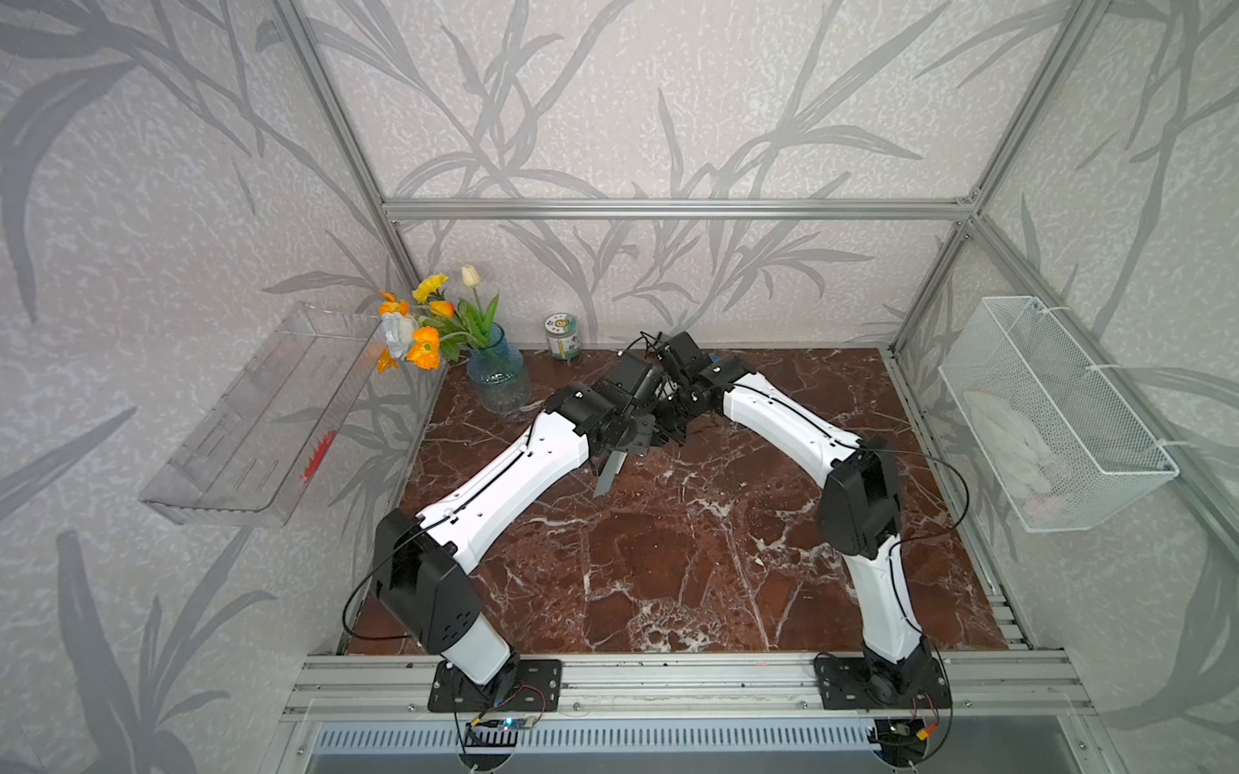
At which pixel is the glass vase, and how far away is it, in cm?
(497, 371), 102.1 cm
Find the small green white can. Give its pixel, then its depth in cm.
(564, 341), 116.9 cm
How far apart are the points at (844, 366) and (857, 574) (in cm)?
69.7
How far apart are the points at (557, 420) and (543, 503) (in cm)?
47.6
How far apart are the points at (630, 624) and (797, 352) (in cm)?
76.4
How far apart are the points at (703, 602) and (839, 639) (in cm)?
23.3
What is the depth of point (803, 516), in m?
0.940
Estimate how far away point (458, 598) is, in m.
0.440
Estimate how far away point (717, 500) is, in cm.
96.2
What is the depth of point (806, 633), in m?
0.804
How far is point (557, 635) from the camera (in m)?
0.804
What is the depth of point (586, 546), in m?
0.899
